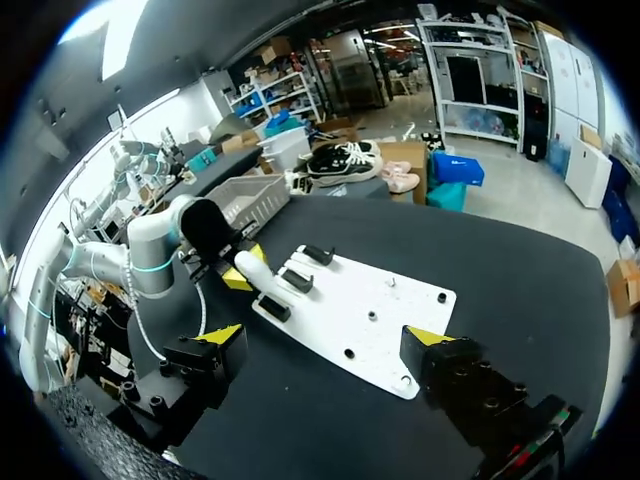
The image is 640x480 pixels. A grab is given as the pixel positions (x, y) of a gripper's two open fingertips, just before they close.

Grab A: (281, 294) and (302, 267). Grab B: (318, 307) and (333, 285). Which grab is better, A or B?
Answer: A

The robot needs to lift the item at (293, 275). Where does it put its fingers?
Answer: [[293, 295], [308, 275]]

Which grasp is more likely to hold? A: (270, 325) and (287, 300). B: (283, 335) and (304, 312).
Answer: A

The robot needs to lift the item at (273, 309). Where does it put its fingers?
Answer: [[270, 322], [285, 302]]

